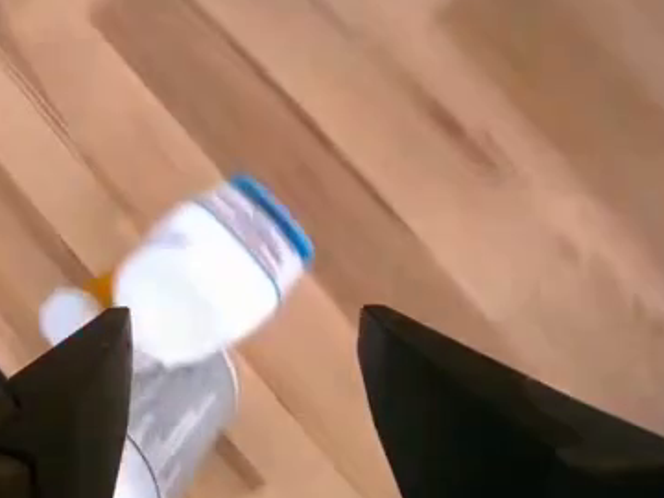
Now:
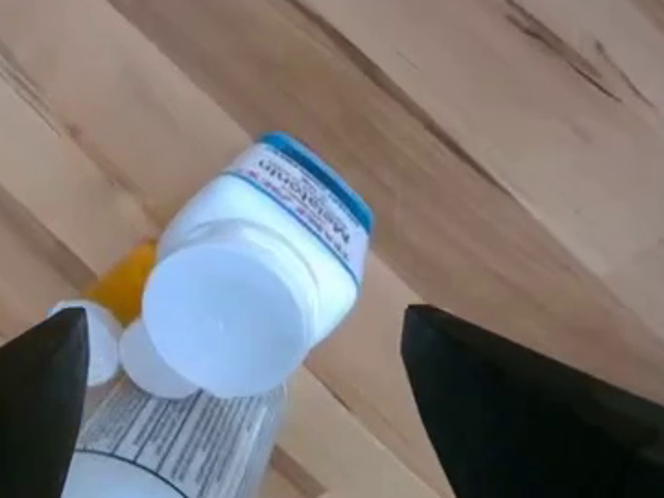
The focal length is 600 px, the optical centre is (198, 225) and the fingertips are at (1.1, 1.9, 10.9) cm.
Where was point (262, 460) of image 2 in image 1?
[207, 439]
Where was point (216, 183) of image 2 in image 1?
[184, 209]
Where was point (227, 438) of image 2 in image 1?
[177, 408]
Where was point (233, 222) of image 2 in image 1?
[191, 240]
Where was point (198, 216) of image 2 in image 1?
[167, 232]
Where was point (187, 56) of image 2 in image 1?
[183, 111]
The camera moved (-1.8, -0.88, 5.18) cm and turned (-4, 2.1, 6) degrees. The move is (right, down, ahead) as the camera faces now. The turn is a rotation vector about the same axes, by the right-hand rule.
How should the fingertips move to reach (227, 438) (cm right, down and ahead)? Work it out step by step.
Same point in image 1: (177, 408)
Lens distortion: small
With the camera's turn undone = (177, 408) rotated by (4, -2.1, -6) degrees = (172, 366)
Shift in y = 366 - 438 = -72 px
Pixels from centre = 366 - 225 = 141 px
Depth = (focal length * move down - pixels from centre * move ahead) / shift = (600 * (-0.88) - 141 * 5.18) / (-72) = (-528 - 730.38) / (-72) = -1258.38 / (-72) = 17.5 cm
Right of the camera = (x - centre x) * depth / focal length = (227 - 198) * 17.5 / 600 = 0.8 cm
Down from the camera = (y - centre y) * depth / focal length = (438 - 225) * 17.5 / 600 = 6.2 cm
From the fingertips = (right, down, depth) - fingertips = (0.8, 6.2, 17.5) - (1.1, 1.9, 10.9) = (-0.3, 4.3, 6.6) cm
If I closed now, would that point be between the fingertips? no
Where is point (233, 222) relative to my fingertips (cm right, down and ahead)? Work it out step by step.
Same point in image 1: (191, 240)
Lens distortion: small
With the camera's turn undone = (191, 240) rotated by (4, -2.1, -6) degrees = (168, 200)
Shift in x = 168 - 233 = -65 px
Pixels from centre = 168 - 198 = -30 px
Depth = (focal length * move right - pixels from centre * move ahead) / shift = (600 * (-1.8) - (-30) * 5.18) / (-65) = (-1080 - (-155.4)) / (-65) = -924.6 / (-65) = 14.2 cm
Right of the camera = (x - centre x) * depth / focal length = (233 - 198) * 14.2 / 600 = 0.8 cm
Down from the camera = (y - centre y) * depth / focal length = (222 - 225) * 14.2 / 600 = -0.1 cm
From the fingertips = (right, down, depth) - fingertips = (0.8, -0.1, 14.2) - (1.1, 1.9, 10.9) = (-0.3, -2.0, 3.3) cm
If I closed now, would that point be between the fingertips? no
